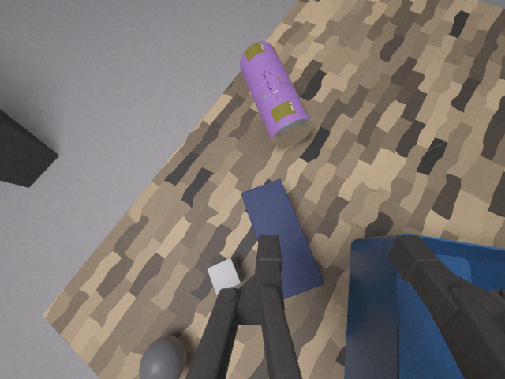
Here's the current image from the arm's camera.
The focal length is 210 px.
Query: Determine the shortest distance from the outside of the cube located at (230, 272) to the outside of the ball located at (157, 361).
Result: Roughly 6 cm.
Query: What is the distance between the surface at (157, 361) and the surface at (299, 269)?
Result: Roughly 15 cm.
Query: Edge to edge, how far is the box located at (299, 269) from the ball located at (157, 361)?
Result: Roughly 11 cm.
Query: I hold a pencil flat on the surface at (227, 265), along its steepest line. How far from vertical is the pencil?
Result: Roughly 90 deg.
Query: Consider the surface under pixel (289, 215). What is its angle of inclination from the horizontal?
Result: Roughly 0 deg.
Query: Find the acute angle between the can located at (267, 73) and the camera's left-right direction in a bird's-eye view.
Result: Roughly 71 deg.
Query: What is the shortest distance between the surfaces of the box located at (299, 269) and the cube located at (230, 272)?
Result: Roughly 3 cm.
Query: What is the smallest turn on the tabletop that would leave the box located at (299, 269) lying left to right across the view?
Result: Roughly 70 deg.
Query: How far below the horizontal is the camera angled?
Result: Roughly 73 deg.
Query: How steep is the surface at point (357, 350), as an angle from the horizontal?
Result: Roughly 90 deg.
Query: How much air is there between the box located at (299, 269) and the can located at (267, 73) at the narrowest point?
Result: Roughly 5 cm.
